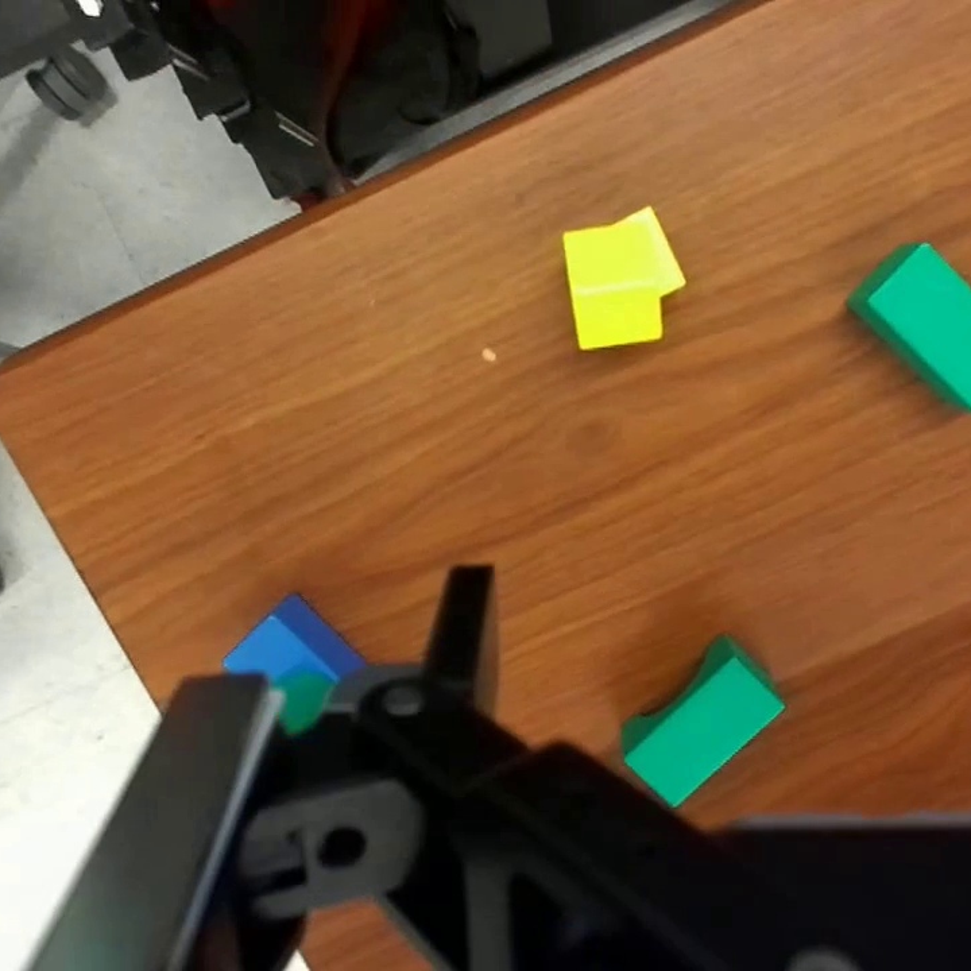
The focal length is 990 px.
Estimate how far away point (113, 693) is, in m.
1.20
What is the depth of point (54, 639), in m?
1.19
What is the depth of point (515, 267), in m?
0.37
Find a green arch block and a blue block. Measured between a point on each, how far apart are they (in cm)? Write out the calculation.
Green arch block: pixel (704, 728), depth ~ 37.6 cm
Blue block: pixel (287, 642), depth ~ 36.7 cm
Gap across the image ~ 15.9 cm
Depth gap = 37.6 - 36.7 = 0.9 cm
Distance = sqrt(gap across the image**2 + depth gap**2) = sqrt(15.9**2 + 0.9**2) = 15.9 cm
